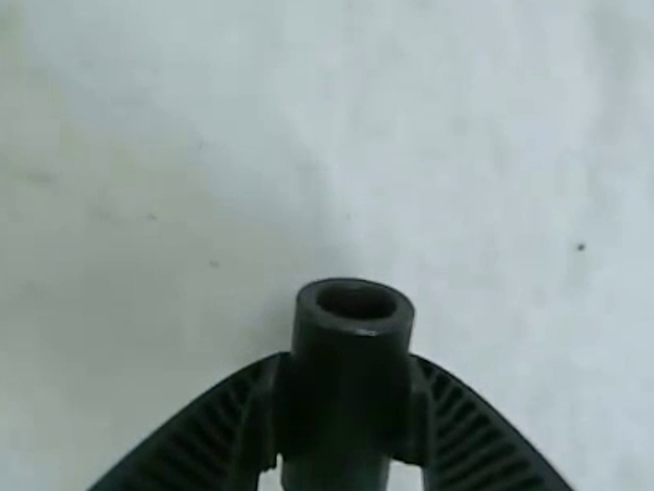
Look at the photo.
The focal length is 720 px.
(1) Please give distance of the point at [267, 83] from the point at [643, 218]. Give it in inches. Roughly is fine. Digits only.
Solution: 3
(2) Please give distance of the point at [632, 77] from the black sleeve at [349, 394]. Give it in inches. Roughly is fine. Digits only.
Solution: 3
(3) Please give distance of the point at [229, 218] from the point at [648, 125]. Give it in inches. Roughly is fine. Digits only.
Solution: 3
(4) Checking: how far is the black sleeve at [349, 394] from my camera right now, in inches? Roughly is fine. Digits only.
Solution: 4
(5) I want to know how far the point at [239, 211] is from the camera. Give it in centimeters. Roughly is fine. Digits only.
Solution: 13
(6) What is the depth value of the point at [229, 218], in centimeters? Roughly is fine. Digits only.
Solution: 13
